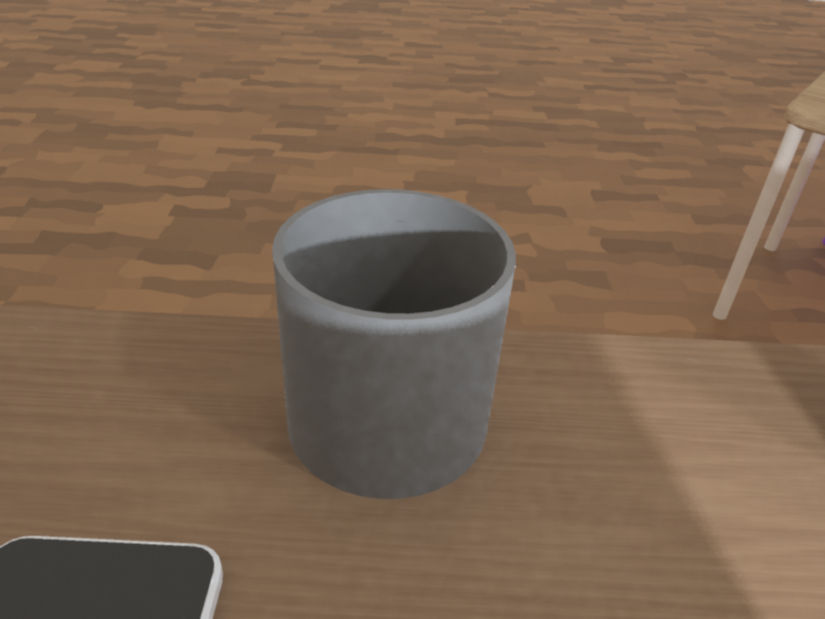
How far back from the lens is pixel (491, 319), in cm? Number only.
23.0

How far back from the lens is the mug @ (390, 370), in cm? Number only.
22.2

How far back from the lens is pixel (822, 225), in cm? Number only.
182.9

